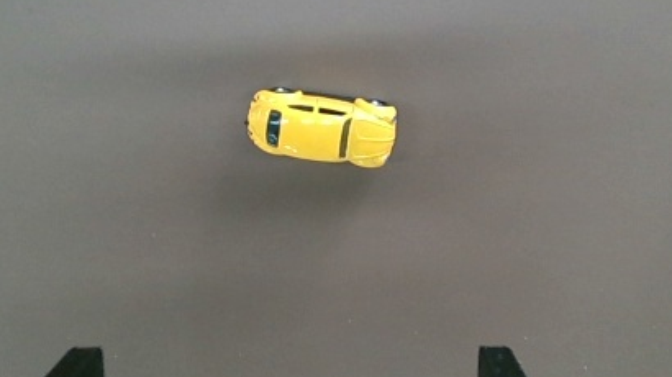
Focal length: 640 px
The gap from the gripper tips to the yellow beetle car is around 27 cm.
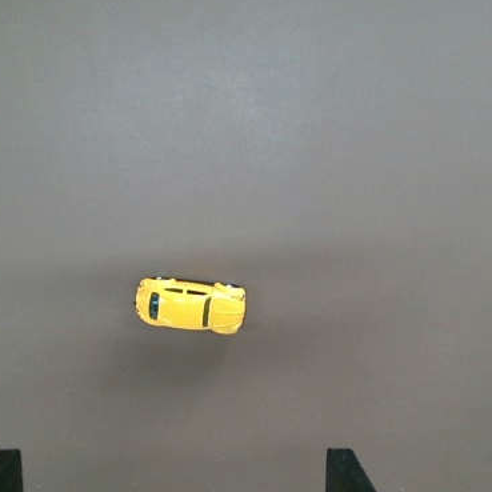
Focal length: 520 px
The gap from the gripper tips to the yellow beetle car is around 32 cm.
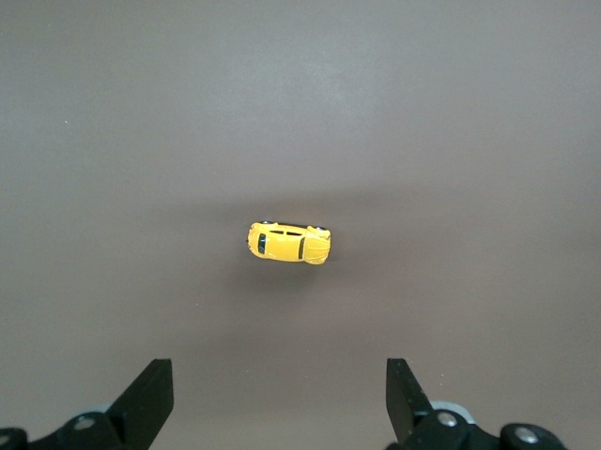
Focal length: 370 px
The gap from the gripper tips to the yellow beetle car is around 29 cm.
